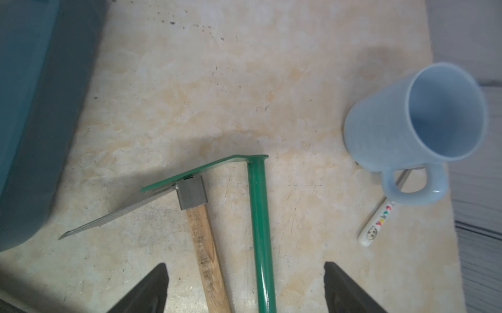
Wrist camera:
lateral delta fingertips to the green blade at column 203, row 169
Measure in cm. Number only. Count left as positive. 5.3
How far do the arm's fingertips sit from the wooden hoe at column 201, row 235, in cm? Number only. 11.2
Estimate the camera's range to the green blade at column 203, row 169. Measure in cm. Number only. 20.2
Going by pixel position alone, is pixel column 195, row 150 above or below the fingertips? above
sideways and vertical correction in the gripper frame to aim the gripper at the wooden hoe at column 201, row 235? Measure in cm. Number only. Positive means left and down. (5.1, 6.2)
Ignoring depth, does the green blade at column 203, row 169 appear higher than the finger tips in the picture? yes
